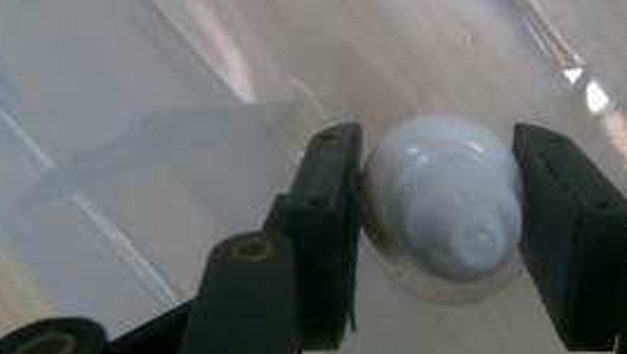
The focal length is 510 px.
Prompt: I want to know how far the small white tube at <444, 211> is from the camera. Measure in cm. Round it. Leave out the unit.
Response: 8

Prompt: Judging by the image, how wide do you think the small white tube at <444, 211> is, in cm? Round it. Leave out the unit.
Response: 3

